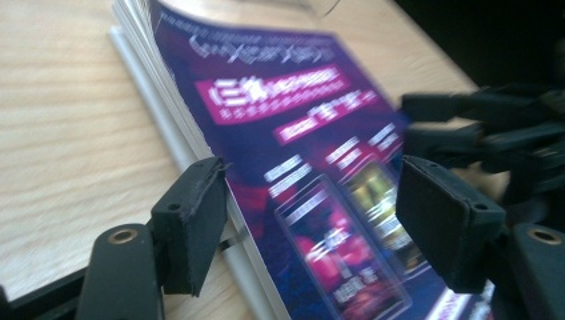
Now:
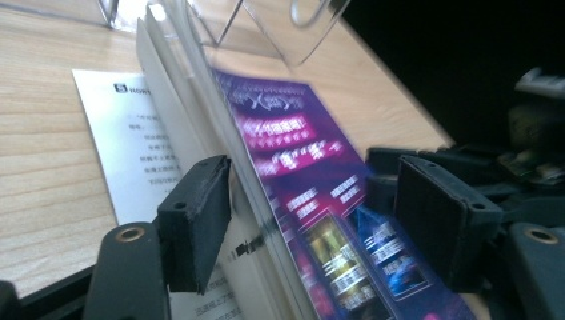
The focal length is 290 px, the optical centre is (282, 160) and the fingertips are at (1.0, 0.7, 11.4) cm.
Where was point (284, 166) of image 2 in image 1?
[321, 118]
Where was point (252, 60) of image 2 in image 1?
[278, 13]
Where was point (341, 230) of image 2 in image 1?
[385, 175]
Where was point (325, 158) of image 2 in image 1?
[361, 107]
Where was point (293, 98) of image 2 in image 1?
[323, 49]
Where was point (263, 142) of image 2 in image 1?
[297, 96]
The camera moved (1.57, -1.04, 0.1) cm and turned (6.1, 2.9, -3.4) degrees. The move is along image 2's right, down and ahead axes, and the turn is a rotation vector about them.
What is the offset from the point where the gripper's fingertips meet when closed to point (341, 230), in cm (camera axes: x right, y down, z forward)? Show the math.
Match in image 1: (385, 175)
Lens distortion: small
With the camera's turn undone = (385, 175) rotated by (-6.1, -2.9, 3.4) degrees = (368, 211)
Parallax in x = 368 - 341 = 27 px
Pixels from centre = 368 - 282 = 86 px
Depth = (focal length · move right - pixels from centre · move ahead) / parallax = (290 · 1.57 - 86 · 0.1) / 27 = (455.3 - 8.6) / 27 = 446.7 / 27 = 16.5 cm
Right of the camera = (x - centre x) · depth / focal length = (341 - 282) · 16.5 / 290 = 3.4 cm
Down from the camera = (y - centre y) · depth / focal length = (230 - 160) · 16.5 / 290 = 4.0 cm
From the fingertips = (right, down, depth) - fingertips = (3.4, 4.0, 16.5) - (1.0, 0.7, 11.4) = (2.4, 3.3, 5.1) cm
Between the fingers? no
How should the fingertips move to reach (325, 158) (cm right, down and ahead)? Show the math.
Match in image 1: (361, 107)
Lens distortion: small
With the camera's turn undone = (361, 107) rotated by (-6.1, -2.9, 3.4) degrees = (347, 143)
Parallax in x = 347 - 325 = 22 px
Pixels from centre = 347 - 282 = 65 px
Depth = (focal length · move right - pixels from centre · move ahead) / parallax = (290 · 1.57 - 65 · 0.1) / 22 = (455.3 - 6.5) / 22 = 448.8 / 22 = 20.4 cm
Right of the camera = (x - centre x) · depth / focal length = (325 - 282) · 20.4 / 290 = 3.0 cm
Down from the camera = (y - centre y) · depth / focal length = (158 - 160) · 20.4 / 290 = -0.1 cm
From the fingertips = (right, down, depth) - fingertips = (3.0, -0.1, 20.4) - (1.0, 0.7, 11.4) = (2.0, -0.8, 9.0) cm
Between the fingers? no
